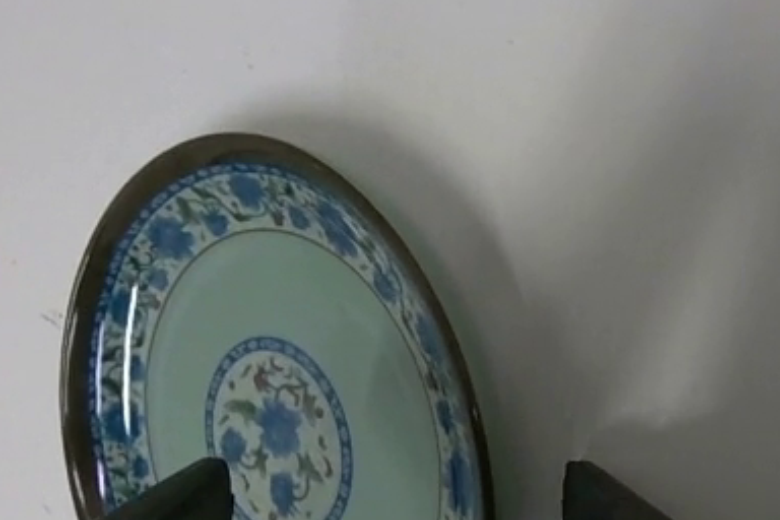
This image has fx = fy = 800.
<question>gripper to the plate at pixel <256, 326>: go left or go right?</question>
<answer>Left</answer>
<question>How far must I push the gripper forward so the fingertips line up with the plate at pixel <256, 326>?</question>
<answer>About 5.5 cm</answer>
